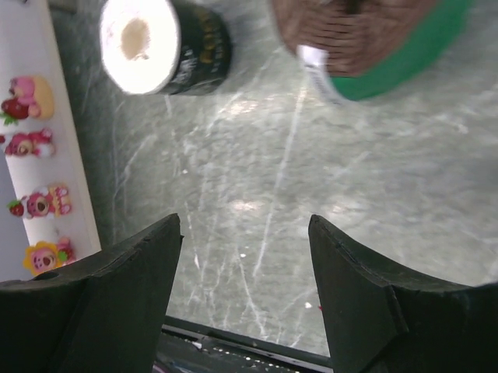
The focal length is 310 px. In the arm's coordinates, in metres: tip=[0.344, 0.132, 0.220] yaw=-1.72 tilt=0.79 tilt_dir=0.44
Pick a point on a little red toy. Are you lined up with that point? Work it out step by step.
Little red toy: pixel (49, 201)
Spot straight below the gripper: (347, 160)
Offset right in the picture ≈ -0.409 m
Offset up in the picture ≈ -0.079 m
Picture right, in the arm's axes = (cos(yaw), sin(yaw)) = (cos(-1.72), sin(-1.72)) = (-0.149, -0.989)
Picture up, in the arm's axes = (-sin(yaw), cos(yaw)) = (0.989, -0.149)
Move = offset right * picture right + offset up * picture up = -0.409 * (-0.149, -0.989) + (-0.079) * (0.989, -0.149) = (-0.017, 0.416) m
Goal = tip + move = (0.344, 0.132) + (-0.017, 0.416) = (0.327, 0.548) m
Distance to move = sqrt((-0.017)^2 + 0.416^2) = 0.416 m
Lined up (within 0.02 m)? 0.416 >= 0.02, so no
